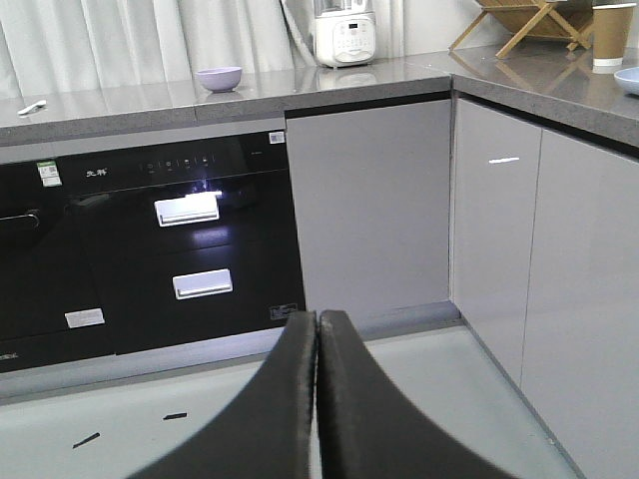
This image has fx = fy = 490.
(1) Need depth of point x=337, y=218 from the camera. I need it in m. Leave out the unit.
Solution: 1.45
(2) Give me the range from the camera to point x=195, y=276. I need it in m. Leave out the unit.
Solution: 1.46
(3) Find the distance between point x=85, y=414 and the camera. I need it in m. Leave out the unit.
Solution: 1.47
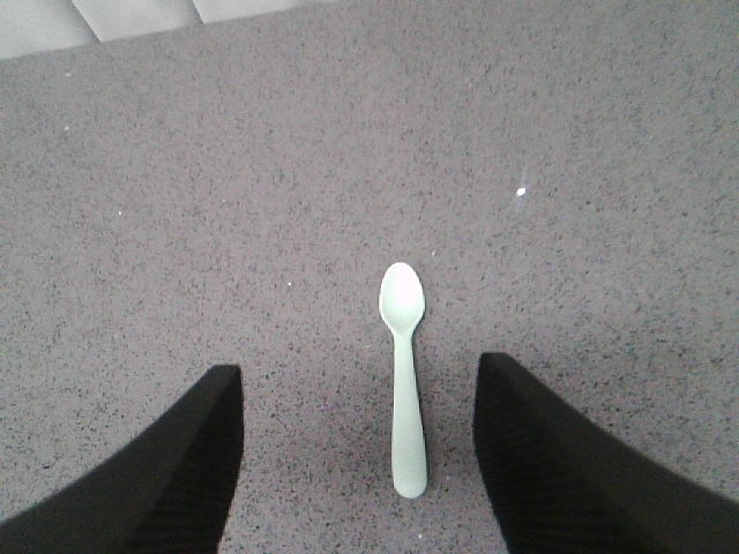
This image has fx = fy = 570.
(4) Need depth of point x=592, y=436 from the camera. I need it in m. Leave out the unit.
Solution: 0.09
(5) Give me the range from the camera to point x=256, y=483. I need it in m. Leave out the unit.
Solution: 0.39
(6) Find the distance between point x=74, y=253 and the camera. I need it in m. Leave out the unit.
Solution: 0.51
